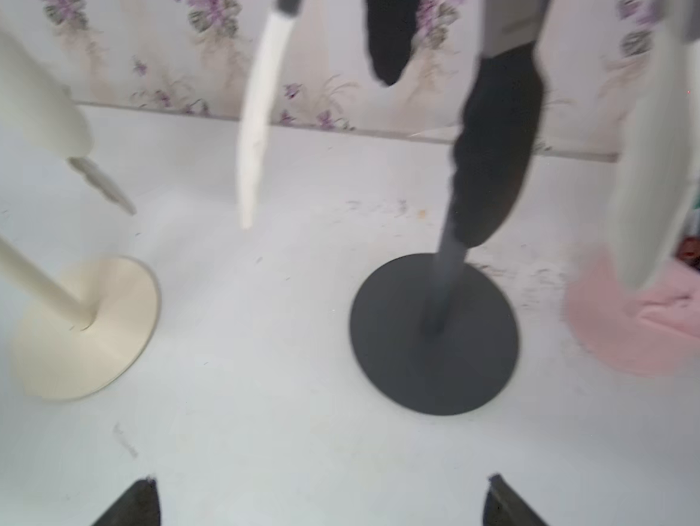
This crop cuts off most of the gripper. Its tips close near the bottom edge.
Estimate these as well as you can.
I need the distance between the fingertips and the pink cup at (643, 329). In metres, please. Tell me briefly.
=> 0.285m in a straight line.
